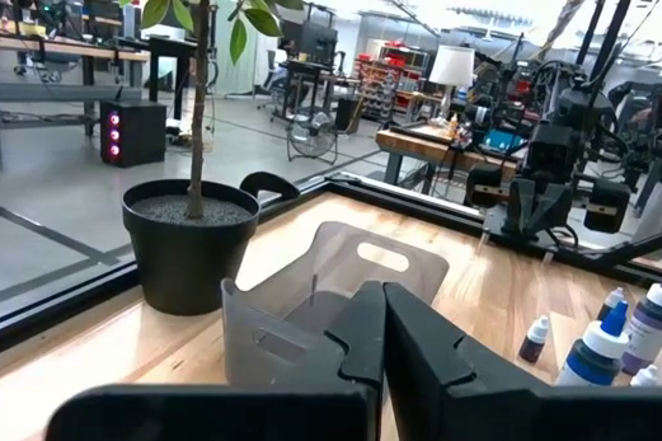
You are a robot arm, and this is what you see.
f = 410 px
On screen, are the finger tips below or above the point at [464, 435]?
above
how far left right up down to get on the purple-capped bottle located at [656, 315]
right by 29.6 centimeters, down by 16.1 centimeters
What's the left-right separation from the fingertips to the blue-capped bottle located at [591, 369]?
right by 17.0 centimeters
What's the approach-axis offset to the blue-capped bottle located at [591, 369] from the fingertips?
15.7 centimeters
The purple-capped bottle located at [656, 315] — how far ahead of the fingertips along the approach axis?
26.0 centimeters
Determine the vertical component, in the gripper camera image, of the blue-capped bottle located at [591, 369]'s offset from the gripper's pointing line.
down by 14.5 centimeters
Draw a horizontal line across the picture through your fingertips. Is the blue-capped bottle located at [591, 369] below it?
yes
